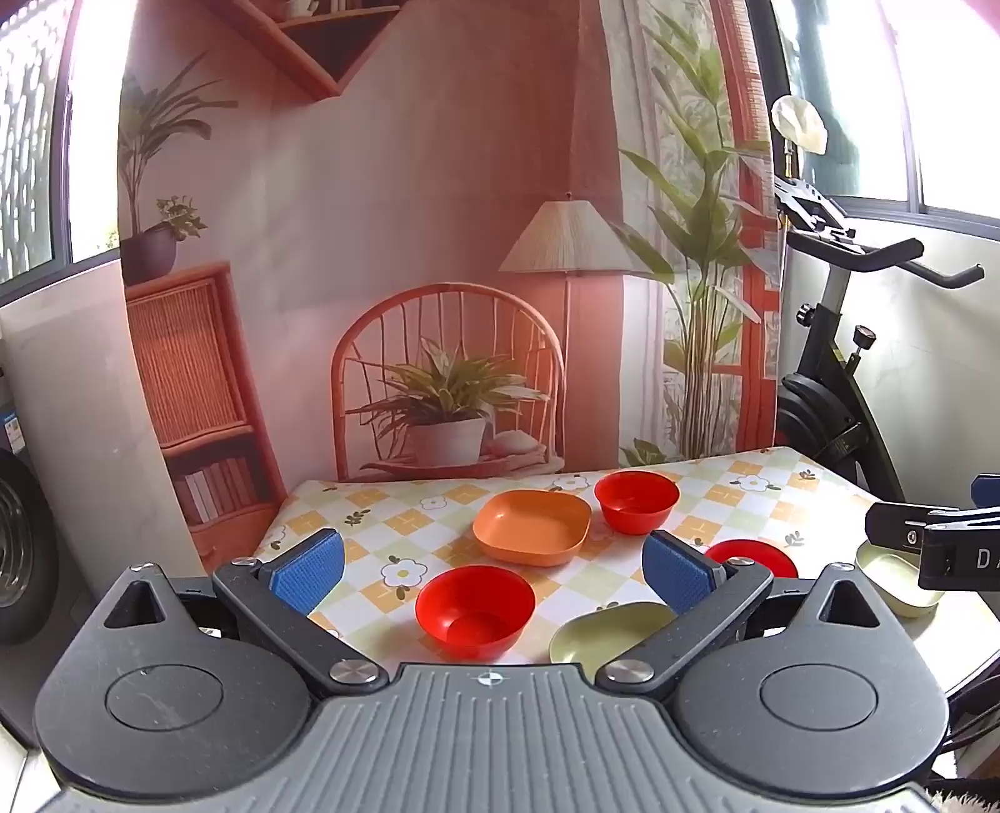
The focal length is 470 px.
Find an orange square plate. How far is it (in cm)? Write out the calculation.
Position in the image: (522, 526)
Endpoints: (473, 522), (586, 532)
Apparent size = sqrt((586 - 473)^2 + (532 - 522)^2) = 113 px
True size: about 15.0 cm
Depth = focal length * true size / apparent size = 470 * 15.0 / 113 = 62.4 cm
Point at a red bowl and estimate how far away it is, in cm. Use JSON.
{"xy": [619, 495], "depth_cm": 65.4}
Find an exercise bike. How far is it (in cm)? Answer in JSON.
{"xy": [824, 416], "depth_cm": 86.2}
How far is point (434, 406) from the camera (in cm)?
82.4
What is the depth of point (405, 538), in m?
0.625
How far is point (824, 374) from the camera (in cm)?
86.8
